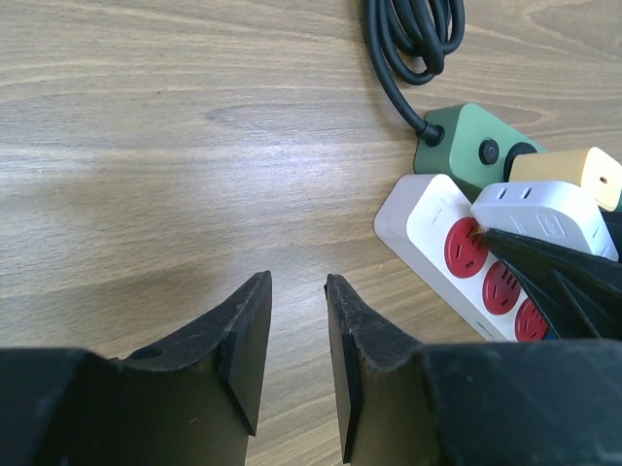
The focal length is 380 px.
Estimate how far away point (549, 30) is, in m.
0.291
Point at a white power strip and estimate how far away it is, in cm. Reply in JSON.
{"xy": [424, 220], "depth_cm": 20.9}
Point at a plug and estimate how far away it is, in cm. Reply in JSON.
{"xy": [556, 213], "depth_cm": 16.6}
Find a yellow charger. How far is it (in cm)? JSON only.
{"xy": [590, 169], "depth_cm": 19.6}
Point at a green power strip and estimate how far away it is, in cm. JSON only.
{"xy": [469, 125], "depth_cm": 21.9}
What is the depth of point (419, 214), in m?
0.207
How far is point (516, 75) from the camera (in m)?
0.278
